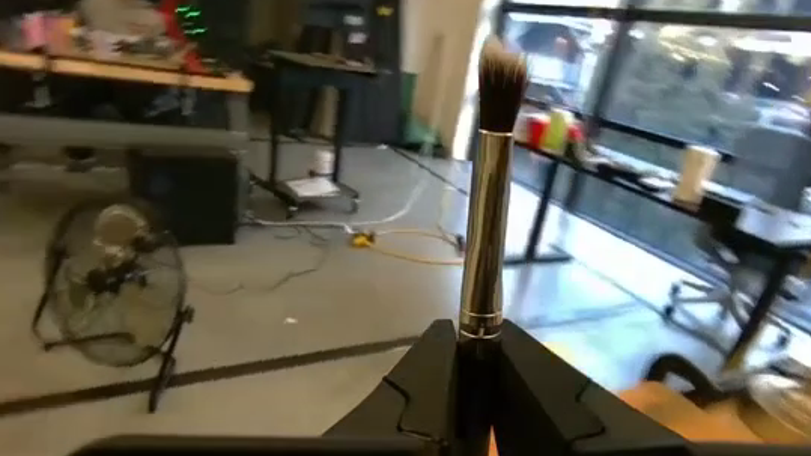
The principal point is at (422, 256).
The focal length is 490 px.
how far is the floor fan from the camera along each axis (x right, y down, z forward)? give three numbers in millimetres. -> (-975, 72, 1532)
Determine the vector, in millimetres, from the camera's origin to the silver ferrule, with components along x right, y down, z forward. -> (11, 12, 89)
